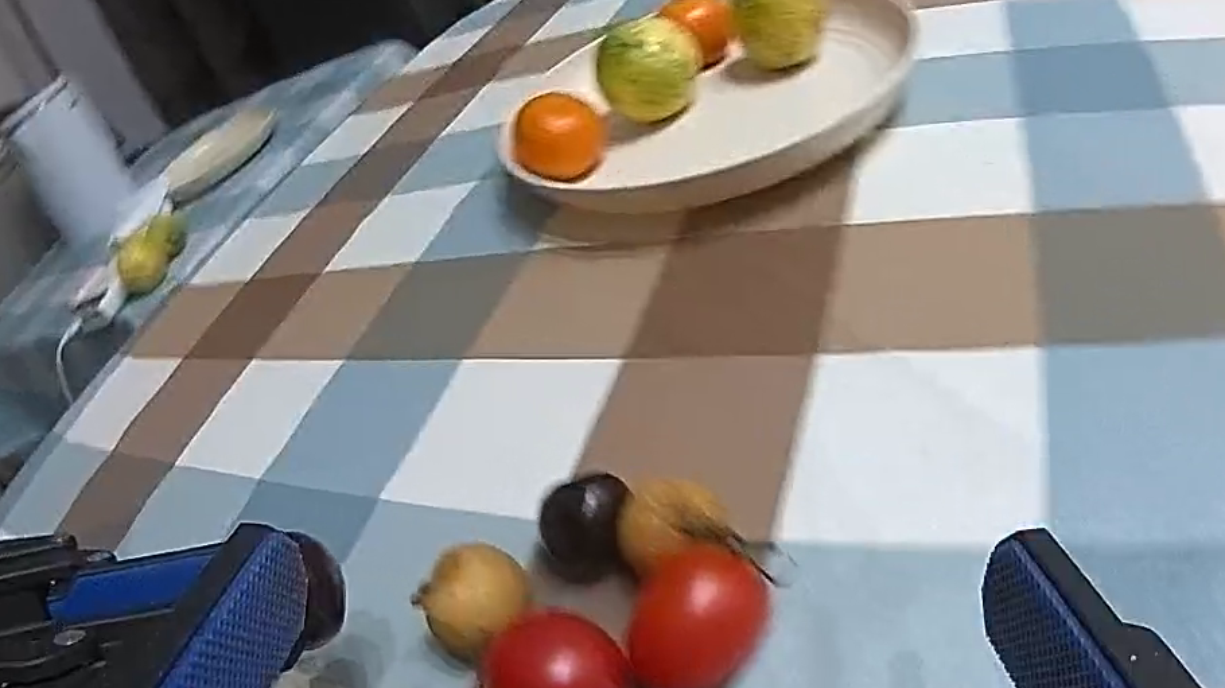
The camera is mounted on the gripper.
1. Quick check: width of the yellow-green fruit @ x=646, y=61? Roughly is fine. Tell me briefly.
roughly 5 centimetres
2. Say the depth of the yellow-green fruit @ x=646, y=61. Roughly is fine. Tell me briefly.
About 36 centimetres from the camera.
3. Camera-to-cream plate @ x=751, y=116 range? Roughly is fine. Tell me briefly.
37 centimetres, roughly.
